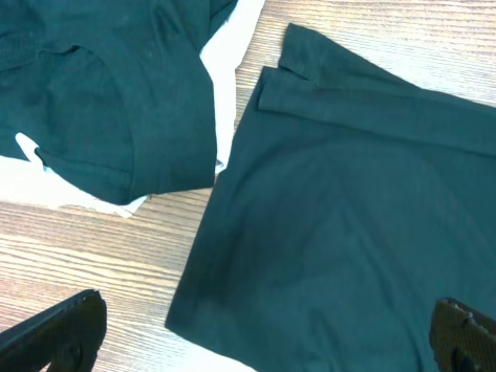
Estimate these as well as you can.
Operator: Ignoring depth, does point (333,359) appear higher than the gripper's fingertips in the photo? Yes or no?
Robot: No.
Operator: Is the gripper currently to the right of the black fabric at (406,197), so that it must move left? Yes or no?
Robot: No.
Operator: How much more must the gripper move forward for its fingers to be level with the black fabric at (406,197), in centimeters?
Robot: Approximately 26 centimeters.
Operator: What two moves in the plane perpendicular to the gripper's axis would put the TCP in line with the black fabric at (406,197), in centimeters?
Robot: 15 centimeters right / 10 centimeters down.
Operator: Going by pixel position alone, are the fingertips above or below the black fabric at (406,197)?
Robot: Below.
